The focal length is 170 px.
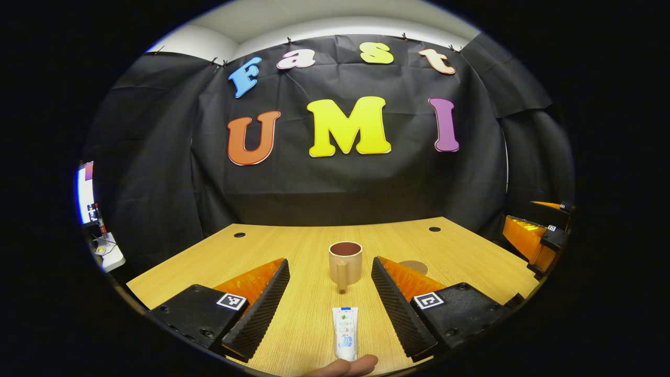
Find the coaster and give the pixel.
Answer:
(414, 267)

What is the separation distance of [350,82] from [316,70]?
189 mm

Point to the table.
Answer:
(470,256)

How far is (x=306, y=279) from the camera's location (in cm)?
33.1

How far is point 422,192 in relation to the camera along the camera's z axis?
651mm

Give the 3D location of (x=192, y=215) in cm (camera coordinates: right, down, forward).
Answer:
(-69.5, 12.6, 60.7)

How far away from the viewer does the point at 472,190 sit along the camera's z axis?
592 millimetres

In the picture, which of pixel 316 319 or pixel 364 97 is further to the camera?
pixel 364 97

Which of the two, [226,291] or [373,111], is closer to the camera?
[226,291]

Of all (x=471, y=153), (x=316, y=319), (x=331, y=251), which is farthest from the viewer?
(x=471, y=153)

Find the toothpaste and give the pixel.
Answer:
(345, 332)

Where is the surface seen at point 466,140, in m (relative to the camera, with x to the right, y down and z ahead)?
(0.636, -0.285, 0.573)

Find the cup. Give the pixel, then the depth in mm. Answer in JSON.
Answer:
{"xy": [345, 263], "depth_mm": 274}

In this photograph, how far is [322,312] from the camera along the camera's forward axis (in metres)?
0.229

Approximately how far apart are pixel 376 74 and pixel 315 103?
353mm

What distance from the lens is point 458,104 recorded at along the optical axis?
0.542 m

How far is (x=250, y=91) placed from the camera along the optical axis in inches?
24.71

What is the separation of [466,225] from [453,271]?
1.609 ft

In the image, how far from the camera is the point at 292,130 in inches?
25.38

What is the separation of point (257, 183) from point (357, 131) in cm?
48.6

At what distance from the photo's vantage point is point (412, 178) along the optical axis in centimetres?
63.7
